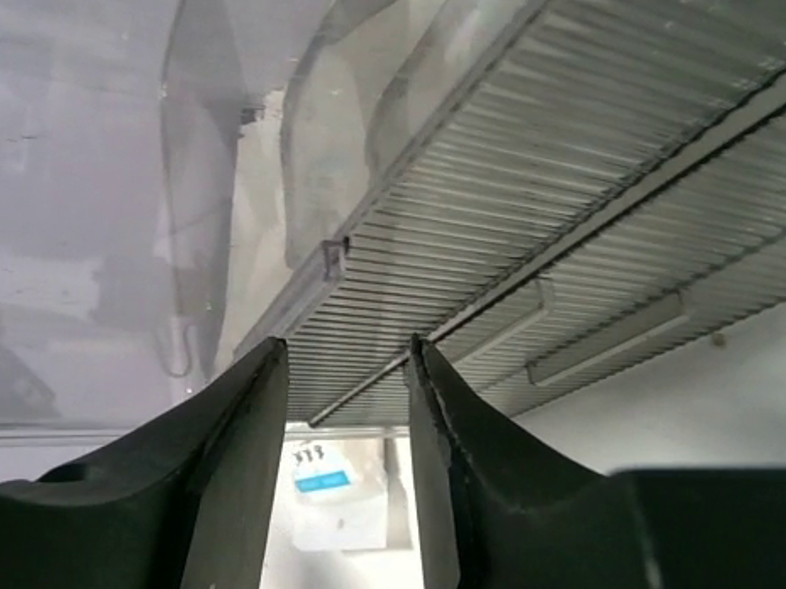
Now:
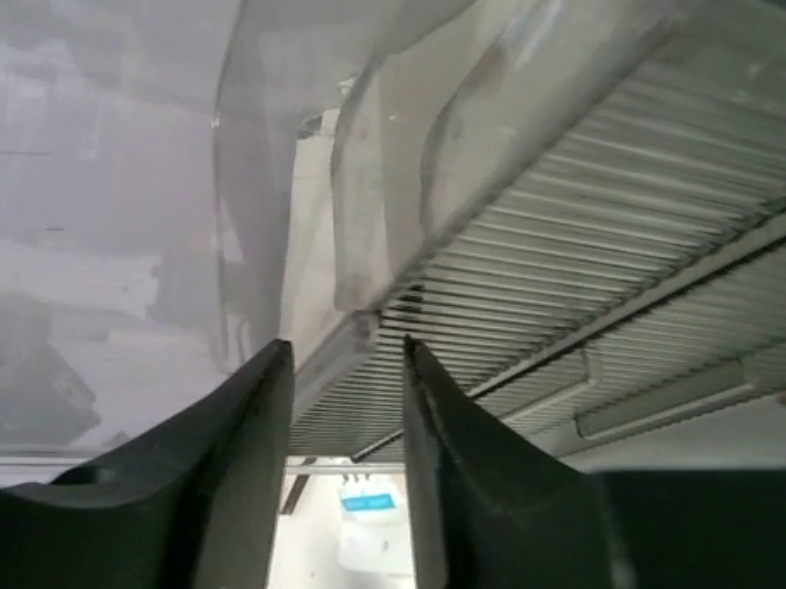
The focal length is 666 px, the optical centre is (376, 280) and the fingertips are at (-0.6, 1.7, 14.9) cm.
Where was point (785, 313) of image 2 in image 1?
[719, 236]
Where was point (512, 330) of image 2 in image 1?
[463, 271]
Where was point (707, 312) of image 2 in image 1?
[648, 235]
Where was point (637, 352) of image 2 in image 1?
[586, 283]
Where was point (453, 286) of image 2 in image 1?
[407, 222]
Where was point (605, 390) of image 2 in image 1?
[555, 330]
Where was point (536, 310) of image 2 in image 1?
[484, 247]
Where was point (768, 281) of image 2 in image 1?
[704, 198]
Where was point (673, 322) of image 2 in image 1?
[617, 248]
